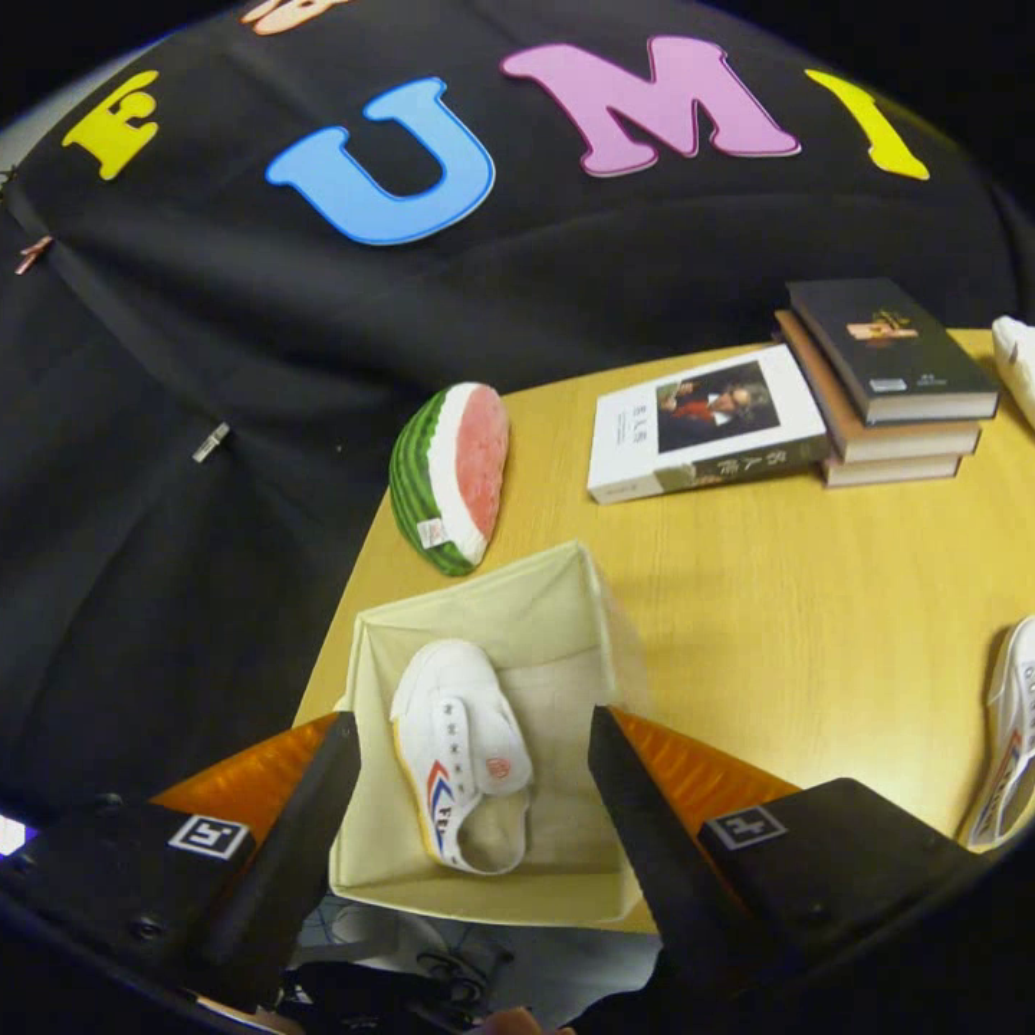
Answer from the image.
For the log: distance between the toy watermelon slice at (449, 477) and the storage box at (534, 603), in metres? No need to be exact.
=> 0.26 metres.
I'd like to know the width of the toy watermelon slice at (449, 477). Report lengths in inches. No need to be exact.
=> 6 inches.
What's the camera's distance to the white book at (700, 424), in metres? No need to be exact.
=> 0.46 metres.
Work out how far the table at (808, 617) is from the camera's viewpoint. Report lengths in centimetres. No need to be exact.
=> 34 centimetres.
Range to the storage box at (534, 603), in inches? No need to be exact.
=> 13 inches.
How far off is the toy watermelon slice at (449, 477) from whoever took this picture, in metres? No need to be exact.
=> 0.55 metres.
